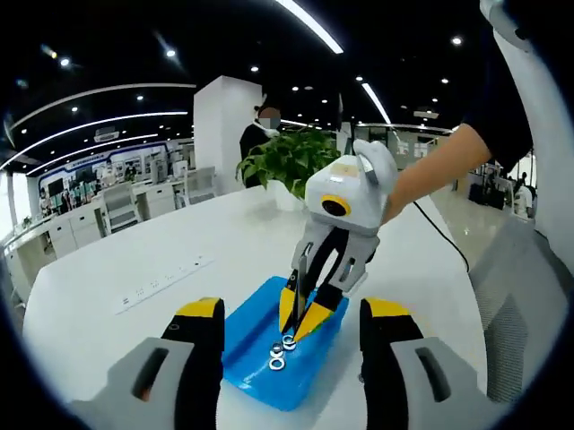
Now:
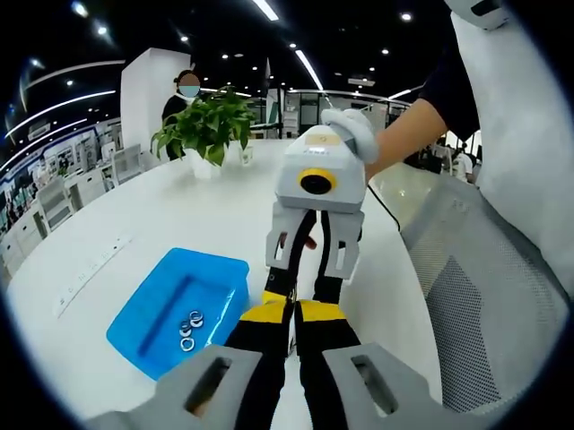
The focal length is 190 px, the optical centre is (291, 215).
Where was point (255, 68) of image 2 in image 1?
[325, 101]
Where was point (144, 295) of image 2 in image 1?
[240, 313]
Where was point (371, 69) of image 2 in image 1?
[434, 100]
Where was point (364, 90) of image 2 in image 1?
[429, 123]
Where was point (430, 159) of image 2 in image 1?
[493, 194]
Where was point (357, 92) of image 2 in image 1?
[423, 125]
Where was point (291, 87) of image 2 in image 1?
[359, 120]
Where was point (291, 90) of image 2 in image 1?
[359, 123]
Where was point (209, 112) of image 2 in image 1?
[297, 148]
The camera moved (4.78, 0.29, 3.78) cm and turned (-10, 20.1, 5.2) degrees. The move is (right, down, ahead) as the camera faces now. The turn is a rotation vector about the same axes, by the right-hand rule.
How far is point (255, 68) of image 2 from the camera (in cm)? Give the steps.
In image 1: (325, 101)
Lens distortion: too large to triangulate
Depth by eye ≈ 372.1 cm
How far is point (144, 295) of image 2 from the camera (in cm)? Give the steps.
In image 1: (240, 313)
Lens distortion: too large to triangulate
Depth by eye ≈ 16.3 cm
